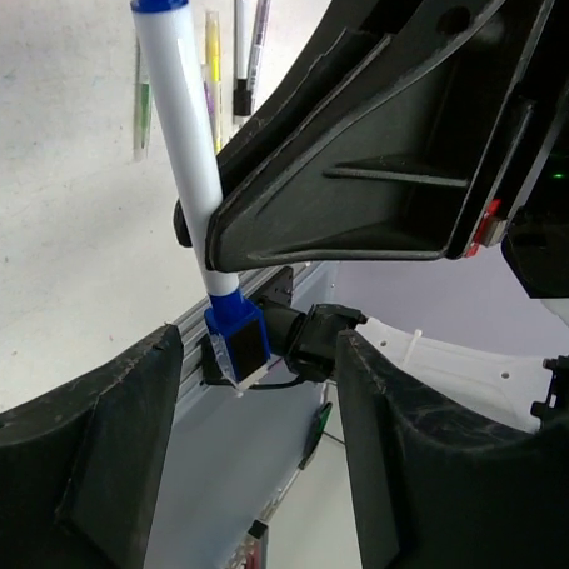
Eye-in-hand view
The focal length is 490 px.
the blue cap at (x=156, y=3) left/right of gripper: left
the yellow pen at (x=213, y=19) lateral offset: 47 mm to the left
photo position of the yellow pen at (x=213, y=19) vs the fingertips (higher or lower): higher
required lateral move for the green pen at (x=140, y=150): left
